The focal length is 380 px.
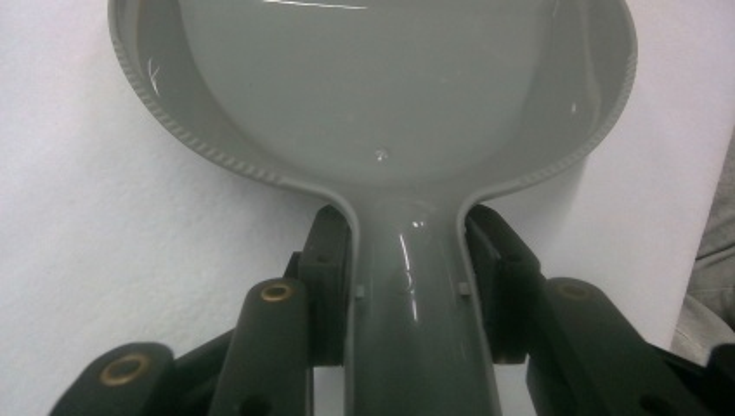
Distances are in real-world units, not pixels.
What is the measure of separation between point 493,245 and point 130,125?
13.7 centimetres

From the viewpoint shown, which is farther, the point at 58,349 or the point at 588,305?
the point at 58,349

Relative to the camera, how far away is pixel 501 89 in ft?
0.49

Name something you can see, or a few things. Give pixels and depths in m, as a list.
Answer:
- pan (382, 96): 0.141 m

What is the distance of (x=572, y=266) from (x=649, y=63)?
0.385ft

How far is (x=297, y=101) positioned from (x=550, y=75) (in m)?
0.10

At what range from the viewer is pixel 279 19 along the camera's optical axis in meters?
0.15

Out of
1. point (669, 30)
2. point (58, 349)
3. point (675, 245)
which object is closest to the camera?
point (58, 349)

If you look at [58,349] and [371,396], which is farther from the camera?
[58,349]

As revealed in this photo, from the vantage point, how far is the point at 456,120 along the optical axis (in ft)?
0.45

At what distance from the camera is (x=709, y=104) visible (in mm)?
174

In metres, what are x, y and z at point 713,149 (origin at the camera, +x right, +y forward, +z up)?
(0.152, 0.164, 0.026)

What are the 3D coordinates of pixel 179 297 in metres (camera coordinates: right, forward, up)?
(-0.061, 0.121, -0.029)

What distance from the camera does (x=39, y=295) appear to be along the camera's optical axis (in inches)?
4.63

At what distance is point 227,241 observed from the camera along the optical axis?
12.9 centimetres

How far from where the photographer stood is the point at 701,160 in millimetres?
162

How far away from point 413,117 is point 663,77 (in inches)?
5.25

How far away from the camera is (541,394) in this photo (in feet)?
0.21
